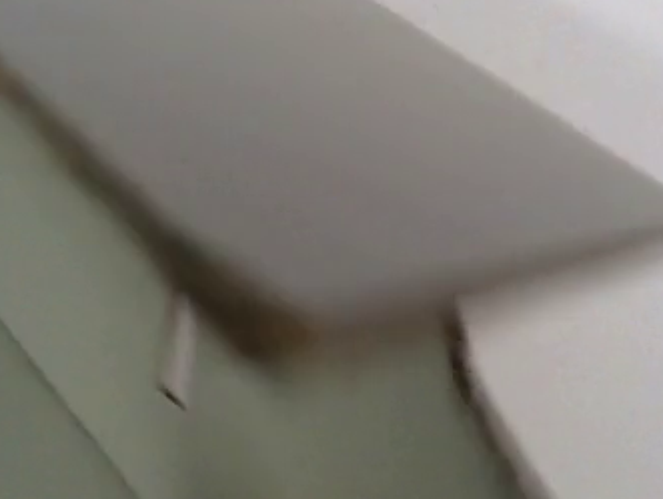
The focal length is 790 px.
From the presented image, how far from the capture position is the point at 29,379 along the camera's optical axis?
176 mm

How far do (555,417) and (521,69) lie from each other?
0.092 metres

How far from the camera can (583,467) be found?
0.600ft

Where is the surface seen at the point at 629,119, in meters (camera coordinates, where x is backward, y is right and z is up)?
(-0.210, 0.080, 0.035)

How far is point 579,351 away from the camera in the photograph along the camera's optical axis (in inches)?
7.51

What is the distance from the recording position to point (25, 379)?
176mm

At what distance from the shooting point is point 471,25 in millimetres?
214

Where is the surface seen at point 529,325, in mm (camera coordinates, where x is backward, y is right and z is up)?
(-191, 48, -19)

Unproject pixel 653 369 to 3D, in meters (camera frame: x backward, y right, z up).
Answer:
(-0.191, 0.079, -0.030)

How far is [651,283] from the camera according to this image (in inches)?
7.77

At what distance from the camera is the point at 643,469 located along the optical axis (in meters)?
0.184

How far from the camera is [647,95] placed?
0.697ft

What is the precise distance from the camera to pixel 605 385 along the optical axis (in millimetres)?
189
